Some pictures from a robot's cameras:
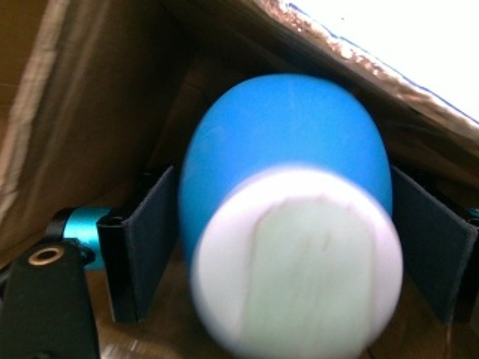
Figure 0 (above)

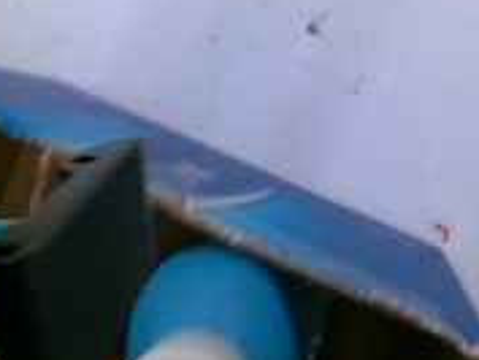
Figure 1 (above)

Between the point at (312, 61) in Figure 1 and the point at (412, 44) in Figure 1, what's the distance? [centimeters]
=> approx 5.7 cm
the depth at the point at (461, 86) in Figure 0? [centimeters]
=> 22.8 cm.
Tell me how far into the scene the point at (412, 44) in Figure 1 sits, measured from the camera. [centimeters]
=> That's 31.9 cm.
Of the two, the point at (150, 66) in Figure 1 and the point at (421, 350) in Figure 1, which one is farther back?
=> The point at (150, 66) in Figure 1, it's more distant.
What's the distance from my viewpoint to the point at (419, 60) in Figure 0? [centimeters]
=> Its depth is about 22.6 cm.
